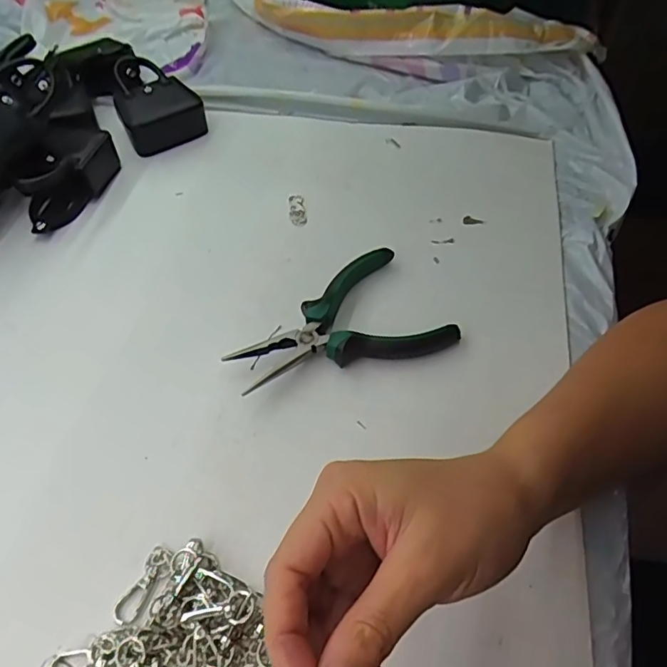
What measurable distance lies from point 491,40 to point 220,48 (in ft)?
1.018

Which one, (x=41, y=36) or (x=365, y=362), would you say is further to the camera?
(x=41, y=36)

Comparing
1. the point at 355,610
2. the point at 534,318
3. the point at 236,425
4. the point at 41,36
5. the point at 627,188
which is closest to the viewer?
the point at 355,610

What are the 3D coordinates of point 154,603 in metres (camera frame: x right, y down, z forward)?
(-0.092, 0.139, 0.275)

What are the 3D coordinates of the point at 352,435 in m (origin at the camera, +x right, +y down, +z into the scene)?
(0.012, 0.065, 0.341)

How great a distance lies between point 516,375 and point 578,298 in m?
0.081

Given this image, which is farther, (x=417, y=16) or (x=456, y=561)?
(x=417, y=16)

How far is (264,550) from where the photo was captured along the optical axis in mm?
298

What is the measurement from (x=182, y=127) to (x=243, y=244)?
16.1 centimetres

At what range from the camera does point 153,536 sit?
30.5cm

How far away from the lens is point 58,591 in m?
0.290

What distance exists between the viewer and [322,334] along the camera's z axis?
14.74 inches

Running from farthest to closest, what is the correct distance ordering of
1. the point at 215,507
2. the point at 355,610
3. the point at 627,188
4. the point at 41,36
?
the point at 41,36 > the point at 627,188 > the point at 215,507 > the point at 355,610

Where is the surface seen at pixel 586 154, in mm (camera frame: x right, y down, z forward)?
(237, -168, 499)

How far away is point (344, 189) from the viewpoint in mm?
491

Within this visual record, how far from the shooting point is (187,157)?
52.0cm

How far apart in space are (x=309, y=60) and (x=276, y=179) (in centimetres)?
21.9

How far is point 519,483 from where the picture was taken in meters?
0.214

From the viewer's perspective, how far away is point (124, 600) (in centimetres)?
28.2

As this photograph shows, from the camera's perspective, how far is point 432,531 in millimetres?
192

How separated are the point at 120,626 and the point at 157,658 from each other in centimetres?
2.8

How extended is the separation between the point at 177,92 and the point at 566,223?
1.258 feet

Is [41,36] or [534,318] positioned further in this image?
[41,36]
